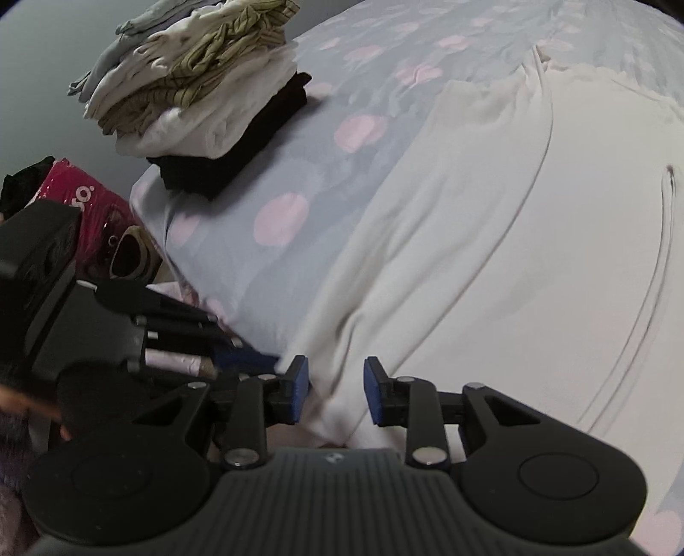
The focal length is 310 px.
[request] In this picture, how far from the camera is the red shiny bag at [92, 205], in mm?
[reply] 991
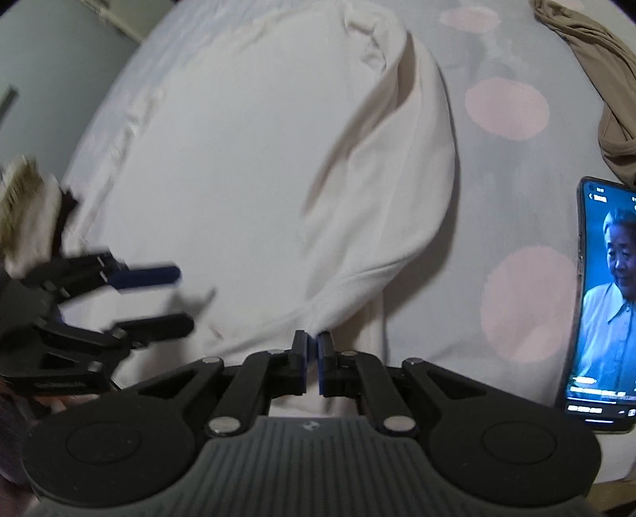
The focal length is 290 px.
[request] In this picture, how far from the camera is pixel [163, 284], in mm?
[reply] 213
